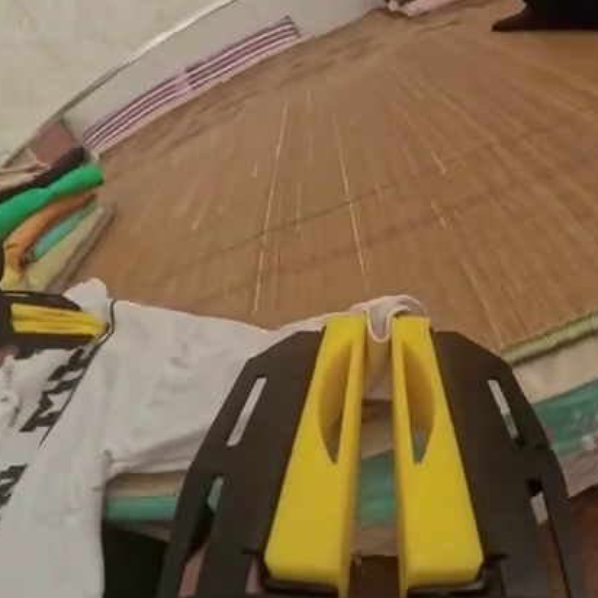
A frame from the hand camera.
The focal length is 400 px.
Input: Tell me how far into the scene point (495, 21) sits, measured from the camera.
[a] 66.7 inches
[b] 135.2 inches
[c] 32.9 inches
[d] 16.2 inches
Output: [c] 32.9 inches
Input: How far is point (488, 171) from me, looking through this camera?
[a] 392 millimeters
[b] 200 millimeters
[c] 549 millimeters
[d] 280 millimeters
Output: [a] 392 millimeters
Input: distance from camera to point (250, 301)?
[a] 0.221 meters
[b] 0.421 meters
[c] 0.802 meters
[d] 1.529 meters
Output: [b] 0.421 meters
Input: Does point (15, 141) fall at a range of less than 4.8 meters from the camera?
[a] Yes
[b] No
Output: [a] Yes
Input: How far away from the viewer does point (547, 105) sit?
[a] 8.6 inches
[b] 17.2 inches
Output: [b] 17.2 inches
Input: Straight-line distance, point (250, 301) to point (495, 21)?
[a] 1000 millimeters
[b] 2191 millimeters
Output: [a] 1000 millimeters
